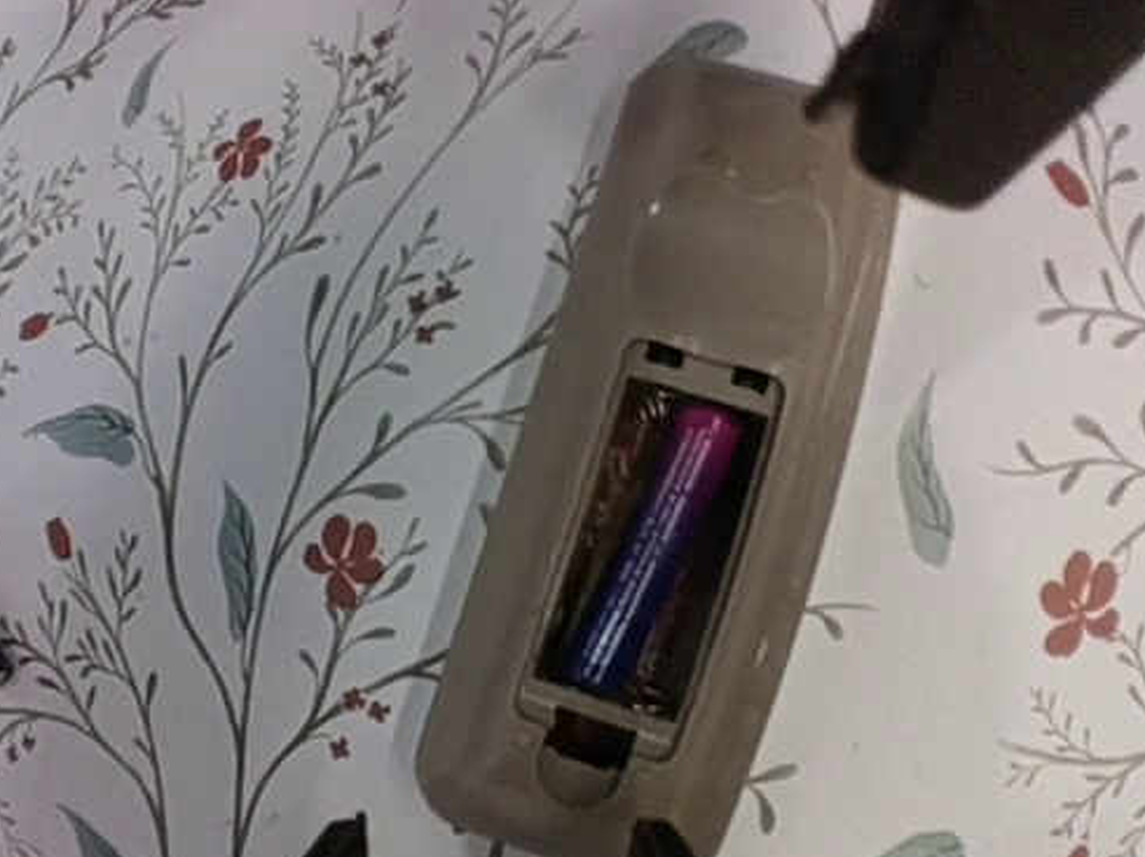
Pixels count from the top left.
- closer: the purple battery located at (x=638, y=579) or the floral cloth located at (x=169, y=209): purple battery
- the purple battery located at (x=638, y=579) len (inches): 1.7
